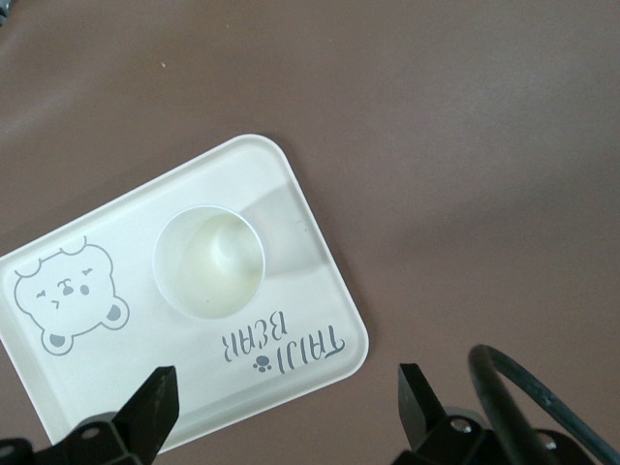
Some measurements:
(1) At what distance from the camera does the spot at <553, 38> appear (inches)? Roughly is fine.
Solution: 12 inches
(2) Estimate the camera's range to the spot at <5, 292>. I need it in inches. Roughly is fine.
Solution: 14 inches
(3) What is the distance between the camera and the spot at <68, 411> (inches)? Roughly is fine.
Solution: 14 inches
